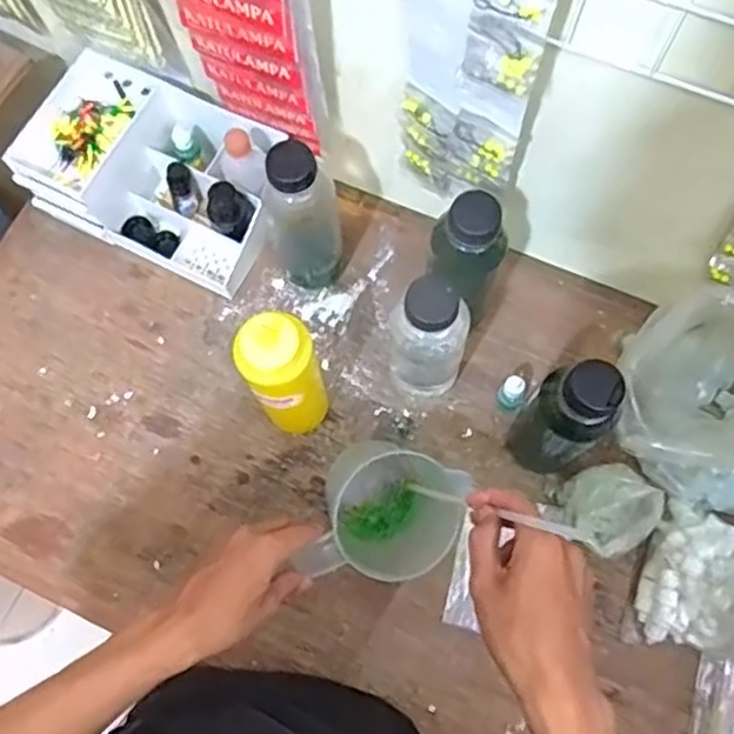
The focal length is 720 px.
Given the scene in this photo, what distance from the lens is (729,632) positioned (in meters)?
0.589

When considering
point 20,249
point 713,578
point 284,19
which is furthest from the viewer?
point 20,249

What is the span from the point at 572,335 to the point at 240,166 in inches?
13.96

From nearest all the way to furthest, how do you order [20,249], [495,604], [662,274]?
[495,604] → [662,274] → [20,249]

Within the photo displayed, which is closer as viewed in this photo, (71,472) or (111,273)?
(71,472)

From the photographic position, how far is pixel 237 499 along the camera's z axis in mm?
679

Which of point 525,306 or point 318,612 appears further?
point 525,306

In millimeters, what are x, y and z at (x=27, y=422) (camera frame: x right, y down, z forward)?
(-329, 54, 702)

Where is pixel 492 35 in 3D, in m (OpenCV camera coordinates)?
(0.077, -0.204, 0.446)

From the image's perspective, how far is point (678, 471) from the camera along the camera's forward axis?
0.637 m

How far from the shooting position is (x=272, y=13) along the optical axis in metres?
0.501

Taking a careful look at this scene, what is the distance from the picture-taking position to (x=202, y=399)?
70.5cm

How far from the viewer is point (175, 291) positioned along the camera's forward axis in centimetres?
73.1

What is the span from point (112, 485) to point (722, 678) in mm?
568

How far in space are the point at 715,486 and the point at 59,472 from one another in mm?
594

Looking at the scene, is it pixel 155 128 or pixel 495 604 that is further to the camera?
pixel 155 128

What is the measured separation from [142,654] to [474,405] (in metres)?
0.373

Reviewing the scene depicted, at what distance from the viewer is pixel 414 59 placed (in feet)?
1.775

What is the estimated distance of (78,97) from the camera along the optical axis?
69.7 centimetres

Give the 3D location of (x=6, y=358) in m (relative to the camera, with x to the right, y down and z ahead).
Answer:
(-0.357, -0.009, 0.718)

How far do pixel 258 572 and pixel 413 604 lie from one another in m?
0.196

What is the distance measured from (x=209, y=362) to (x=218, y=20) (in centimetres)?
31.4

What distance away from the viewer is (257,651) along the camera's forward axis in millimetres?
633
